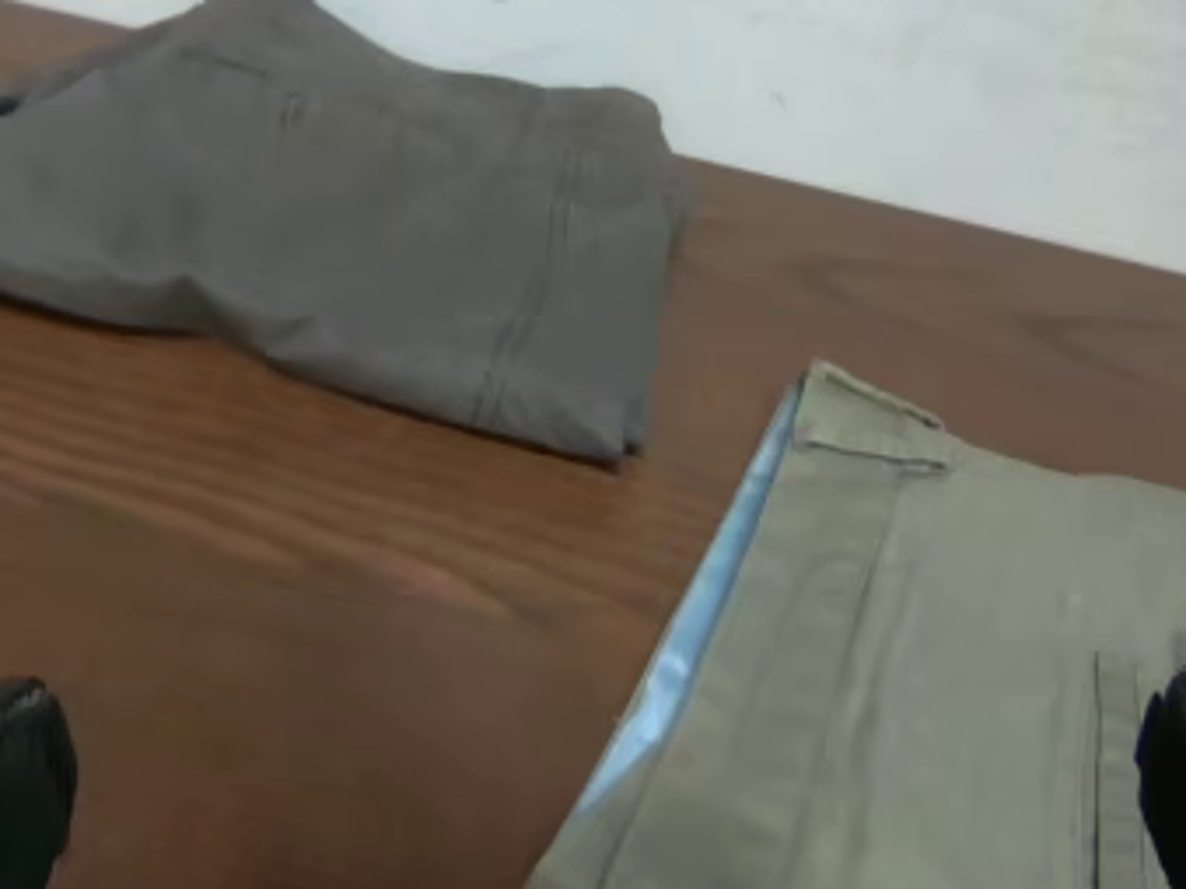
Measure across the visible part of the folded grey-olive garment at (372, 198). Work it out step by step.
True span ≈ 27.2 cm
Edges: (7, 95), (663, 281)
Span in pixels = √((663 − 7)² + (281 − 95)²) = 682 px
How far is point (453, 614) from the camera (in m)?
0.316
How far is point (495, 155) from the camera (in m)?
0.472
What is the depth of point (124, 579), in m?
0.303
